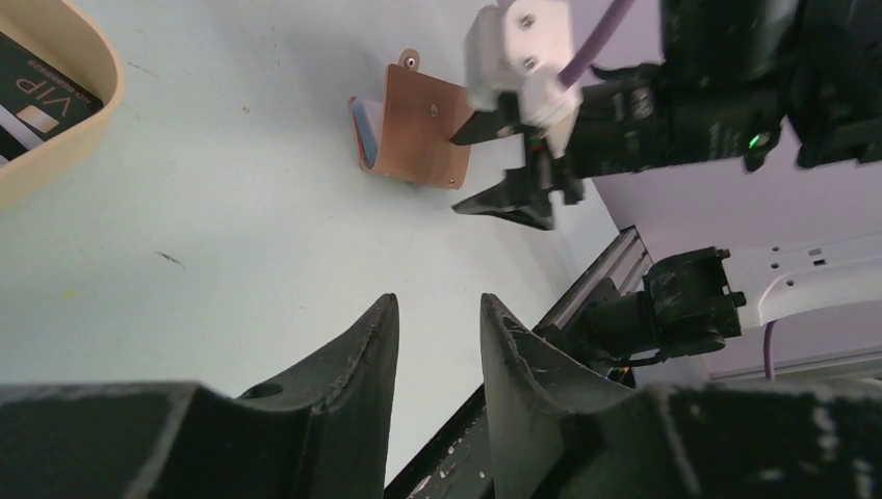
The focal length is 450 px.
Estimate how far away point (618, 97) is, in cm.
25.5
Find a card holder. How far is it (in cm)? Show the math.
Pixel: (406, 125)
Edge pixels: (401, 178), (418, 72)
Span in pixels = √((418 - 401)² + (178 - 72)²) = 107 px
Actual span ≈ 8.1 cm
Distance = focal length · actual span / span in pixels = 450 · 8.1 / 107 = 34.1 cm
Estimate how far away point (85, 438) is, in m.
0.032
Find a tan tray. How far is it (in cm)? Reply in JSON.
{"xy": [47, 25], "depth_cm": 19.5}
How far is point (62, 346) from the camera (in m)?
0.182
